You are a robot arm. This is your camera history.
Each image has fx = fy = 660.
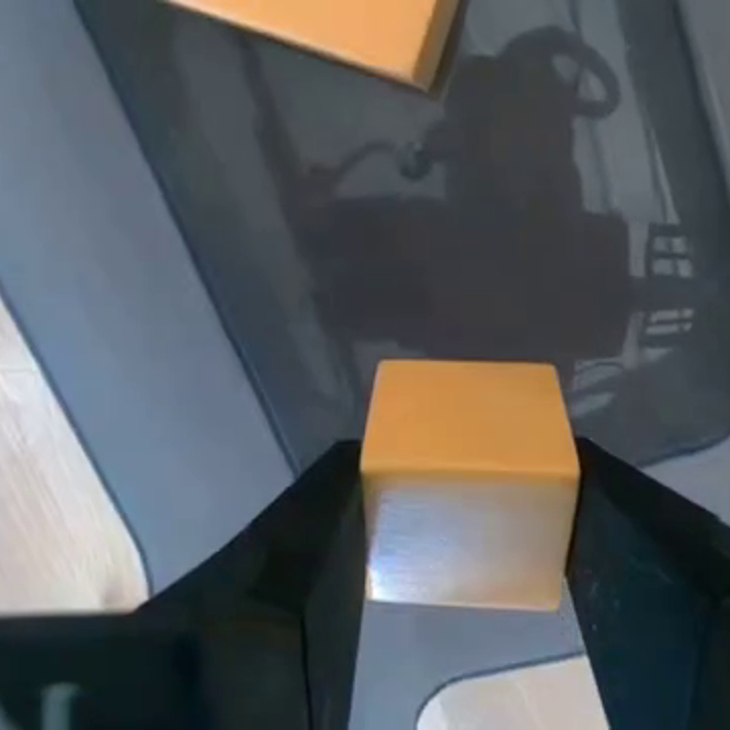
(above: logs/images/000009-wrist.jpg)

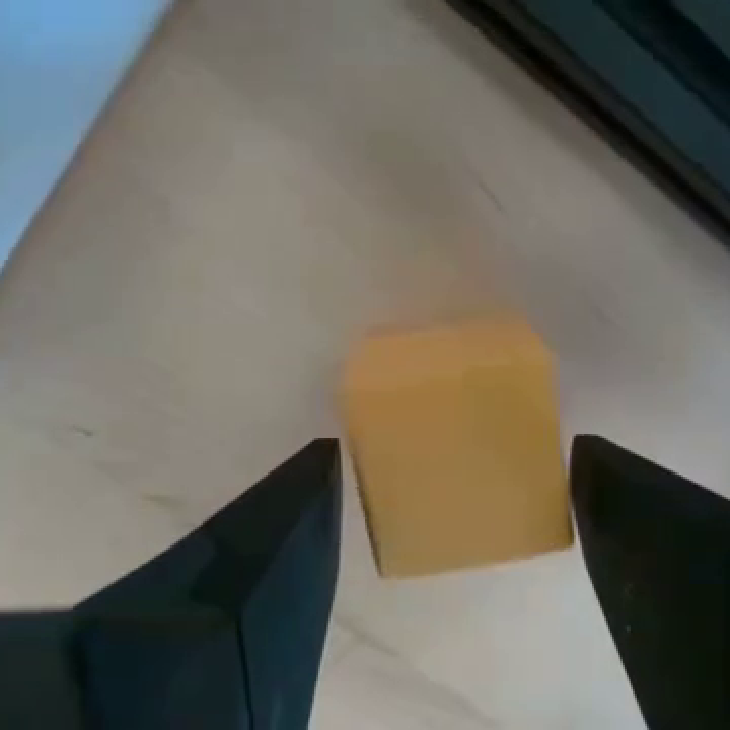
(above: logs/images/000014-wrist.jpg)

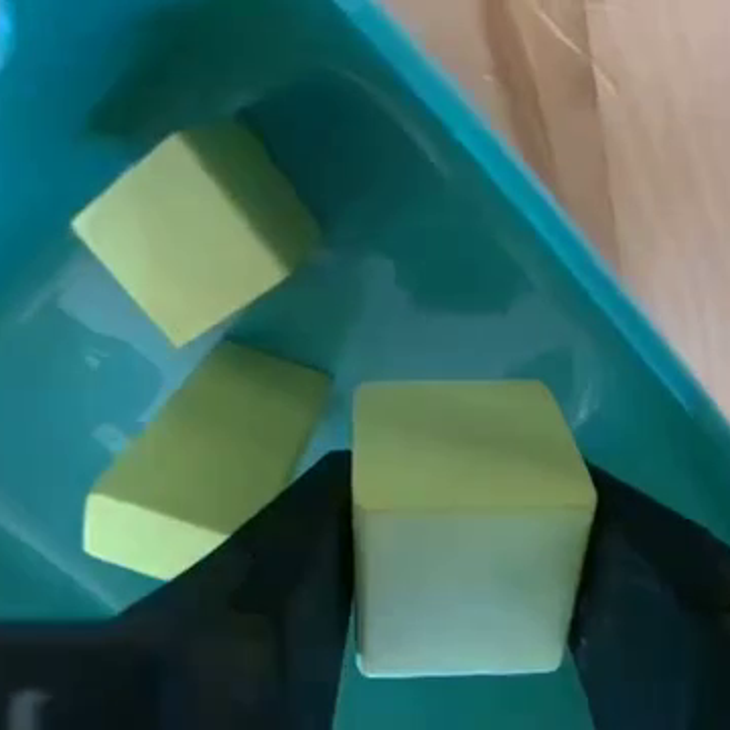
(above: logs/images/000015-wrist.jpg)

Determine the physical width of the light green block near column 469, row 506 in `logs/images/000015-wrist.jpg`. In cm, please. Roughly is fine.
3 cm.
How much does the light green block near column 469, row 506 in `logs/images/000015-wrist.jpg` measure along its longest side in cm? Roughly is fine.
4 cm.
